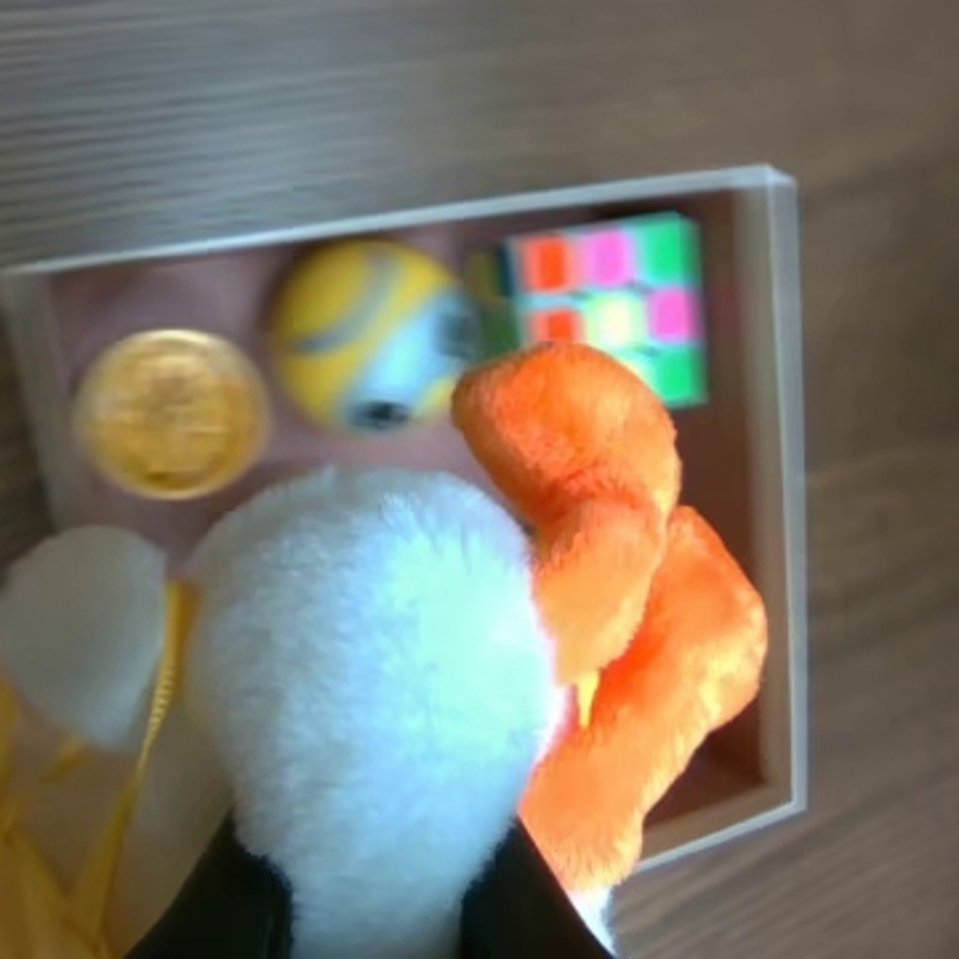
### Knock the colourful puzzle cube seen at column 595, row 283 into the round toy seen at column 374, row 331: which way does the round toy go on camera, right or left?
Left.

### Listing them right to left as the camera sees them, which should I name first, the round toy or the colourful puzzle cube seen at column 595, row 283?
The colourful puzzle cube.

